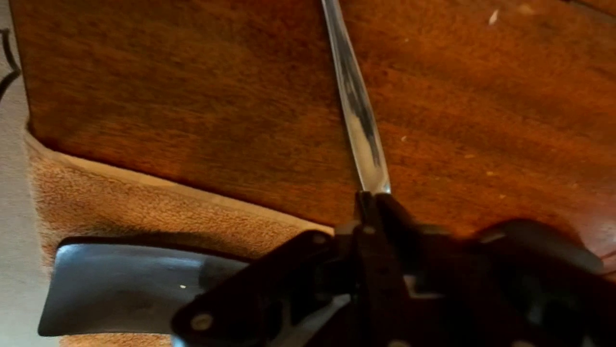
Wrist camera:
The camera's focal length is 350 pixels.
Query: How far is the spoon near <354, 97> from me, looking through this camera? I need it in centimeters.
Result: 18.0
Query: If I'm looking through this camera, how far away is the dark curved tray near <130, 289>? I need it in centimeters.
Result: 23.8
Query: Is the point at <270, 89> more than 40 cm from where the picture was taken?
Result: no
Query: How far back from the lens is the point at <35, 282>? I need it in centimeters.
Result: 149.6
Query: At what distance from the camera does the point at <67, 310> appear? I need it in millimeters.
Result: 220
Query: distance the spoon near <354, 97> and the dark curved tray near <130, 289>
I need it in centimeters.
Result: 19.4
